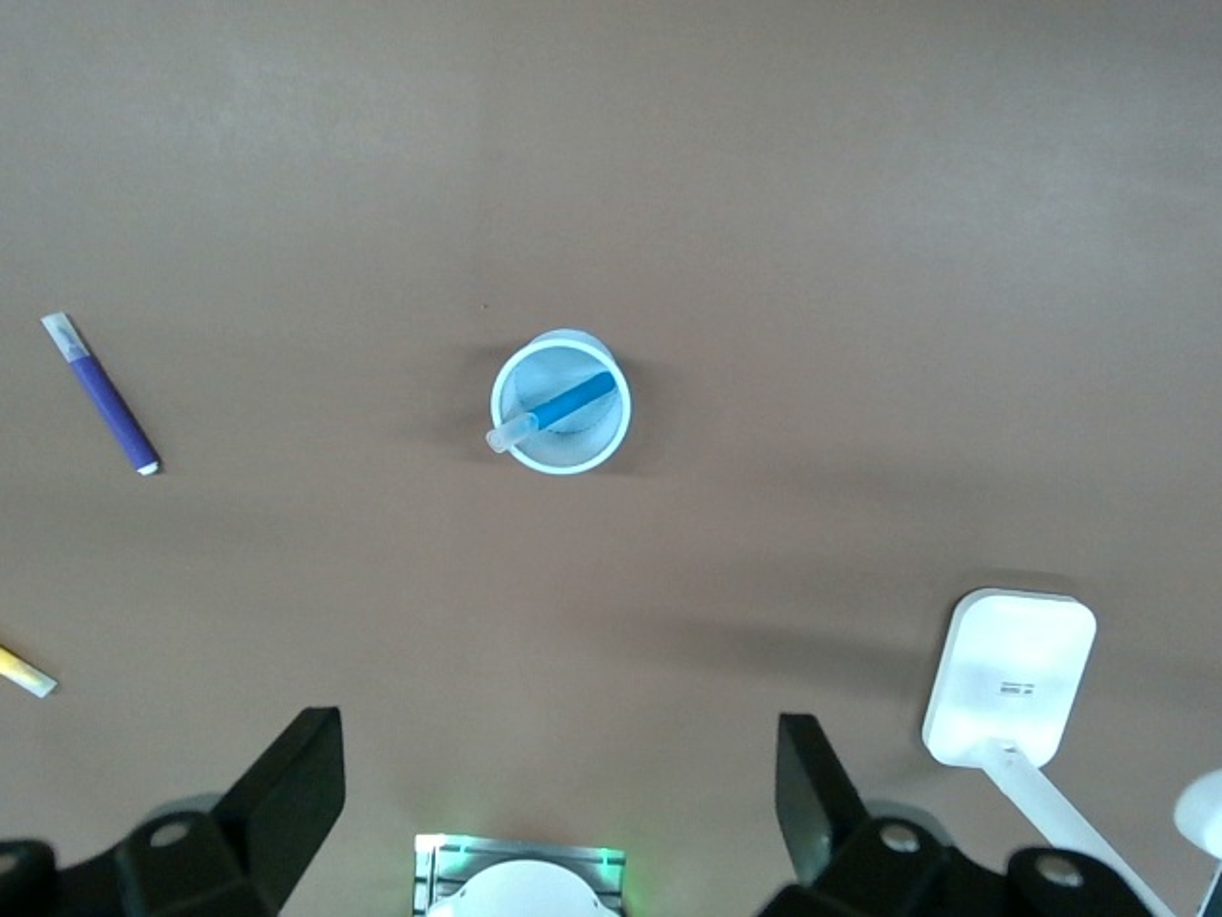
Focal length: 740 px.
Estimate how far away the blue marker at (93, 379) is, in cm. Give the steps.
Physical span ≈ 13.6 cm
Edge pixels: (52, 314), (154, 473)
Apparent span = √((154 − 52)² + (473 − 314)²) = 189 px
Depth = focal length × physical span / apparent span = 740 × 13.6 / 189 = 53.2 cm
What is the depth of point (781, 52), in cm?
51.2
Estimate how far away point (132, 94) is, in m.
0.510
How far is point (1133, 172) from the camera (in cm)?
53.8
